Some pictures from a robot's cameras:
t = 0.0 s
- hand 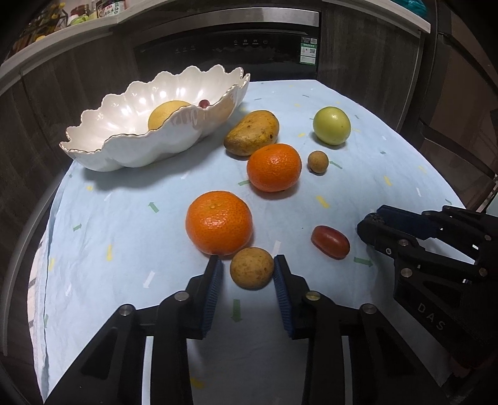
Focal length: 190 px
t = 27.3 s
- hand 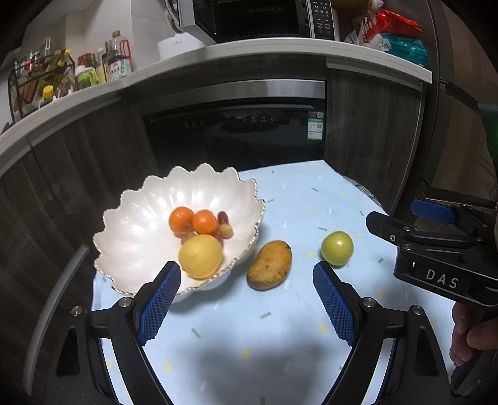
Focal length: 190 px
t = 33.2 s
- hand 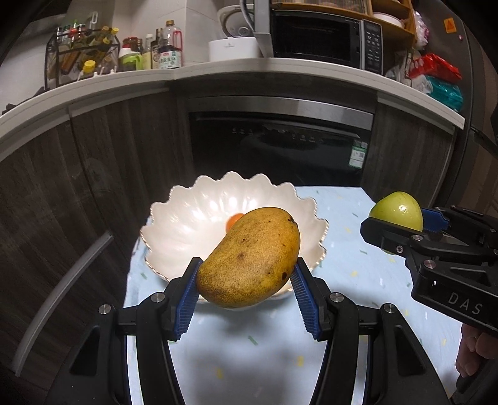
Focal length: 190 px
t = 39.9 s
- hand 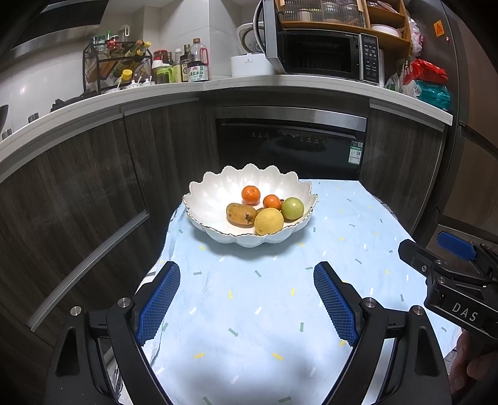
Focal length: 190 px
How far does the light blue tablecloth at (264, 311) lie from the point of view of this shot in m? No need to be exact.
Somewhere near 0.25 m.
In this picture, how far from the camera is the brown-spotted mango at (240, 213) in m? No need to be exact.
Roughly 0.38 m.
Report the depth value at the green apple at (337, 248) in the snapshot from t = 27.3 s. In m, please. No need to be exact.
Somewhere near 0.23 m.
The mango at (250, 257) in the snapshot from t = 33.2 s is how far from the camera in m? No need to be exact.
0.10 m, roughly.
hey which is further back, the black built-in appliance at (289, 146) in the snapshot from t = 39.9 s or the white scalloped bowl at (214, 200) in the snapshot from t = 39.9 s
It's the black built-in appliance.
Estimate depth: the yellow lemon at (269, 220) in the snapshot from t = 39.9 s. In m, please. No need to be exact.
0.34 m.
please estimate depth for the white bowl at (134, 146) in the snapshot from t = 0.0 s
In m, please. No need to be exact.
0.14 m from the camera.
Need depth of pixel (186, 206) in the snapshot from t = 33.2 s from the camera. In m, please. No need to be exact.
About 0.35 m.
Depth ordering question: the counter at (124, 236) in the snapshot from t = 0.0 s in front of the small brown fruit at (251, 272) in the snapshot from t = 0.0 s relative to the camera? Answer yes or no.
no
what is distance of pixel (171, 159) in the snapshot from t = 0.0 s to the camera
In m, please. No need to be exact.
Maybe 0.21 m.
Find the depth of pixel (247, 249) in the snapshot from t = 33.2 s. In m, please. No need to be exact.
It's about 0.10 m away.
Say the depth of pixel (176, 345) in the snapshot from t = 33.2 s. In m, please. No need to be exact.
The depth is 0.19 m.
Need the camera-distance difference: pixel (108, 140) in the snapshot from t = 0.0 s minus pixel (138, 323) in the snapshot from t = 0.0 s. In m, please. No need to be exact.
That's about 0.06 m.
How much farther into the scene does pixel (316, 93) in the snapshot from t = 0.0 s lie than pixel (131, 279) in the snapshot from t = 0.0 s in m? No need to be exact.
0.21 m behind.
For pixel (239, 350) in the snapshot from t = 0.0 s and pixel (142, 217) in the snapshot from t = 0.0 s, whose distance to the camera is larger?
Looks like pixel (142, 217) in the snapshot from t = 0.0 s.
